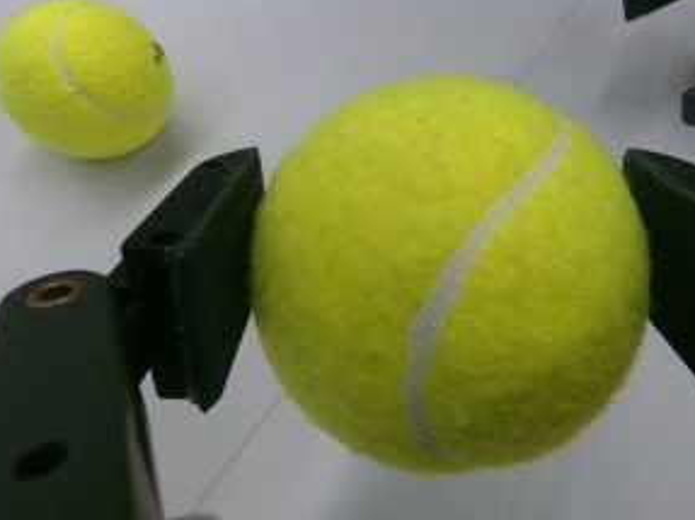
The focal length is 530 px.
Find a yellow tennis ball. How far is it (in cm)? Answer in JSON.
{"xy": [451, 257], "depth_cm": 7.4}
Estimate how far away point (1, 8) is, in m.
0.290
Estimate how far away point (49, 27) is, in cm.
19.7
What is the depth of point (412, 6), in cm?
34.0
